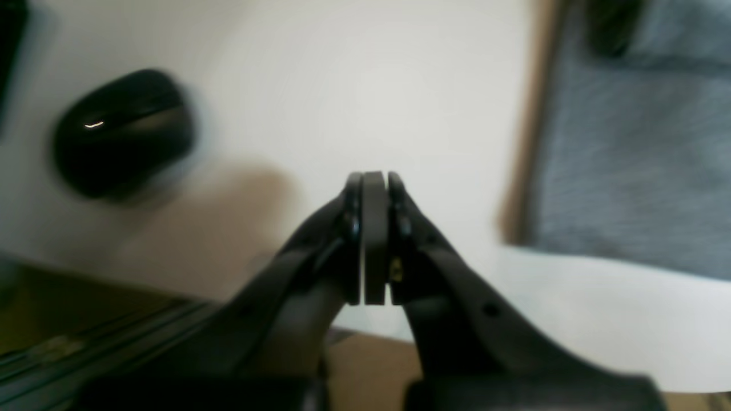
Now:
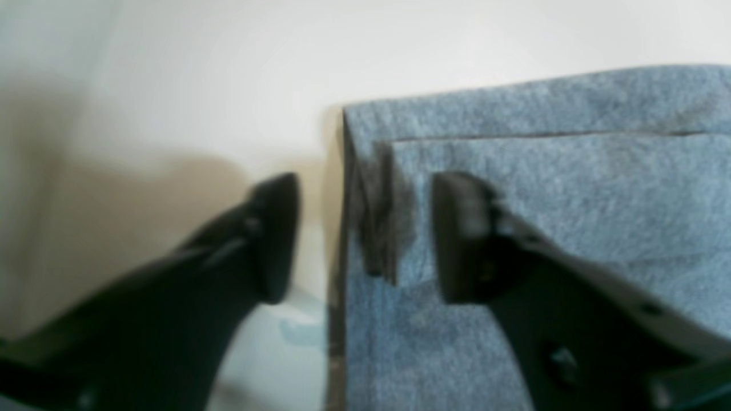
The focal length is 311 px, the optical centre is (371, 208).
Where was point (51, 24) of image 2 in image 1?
out of view
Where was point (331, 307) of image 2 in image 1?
[539, 76]
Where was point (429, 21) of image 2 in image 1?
out of view
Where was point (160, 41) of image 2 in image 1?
out of view
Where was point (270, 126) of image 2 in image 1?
out of view
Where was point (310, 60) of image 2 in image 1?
out of view
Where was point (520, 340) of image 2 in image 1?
on the gripper
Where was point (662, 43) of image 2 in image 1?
out of view
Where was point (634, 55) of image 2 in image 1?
out of view
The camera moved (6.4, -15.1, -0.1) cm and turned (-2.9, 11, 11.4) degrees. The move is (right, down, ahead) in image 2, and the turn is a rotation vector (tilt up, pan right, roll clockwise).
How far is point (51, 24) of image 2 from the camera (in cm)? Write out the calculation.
Same point in image 1: out of view, so can't triangulate
Depth ≈ 15.0 cm
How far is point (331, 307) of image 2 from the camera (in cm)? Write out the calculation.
Same point in image 1: (539, 76)
Lens distortion: small
Corrected for the turn = (539, 76) rotated by (2.9, -11, -11.4) degrees = (443, 44)
Shift in y = 44 - 307 = -263 px
Pixels from centre = 44 - 208 = -164 px
Depth = (focal length · move down - pixels from centre · move ahead) / shift = (311 · (-15.1) - (-164) · (-0.1)) / (-263) = (-4696.1 - 16.4) / (-263) = -4712.5 / (-263) = 17.9 cm
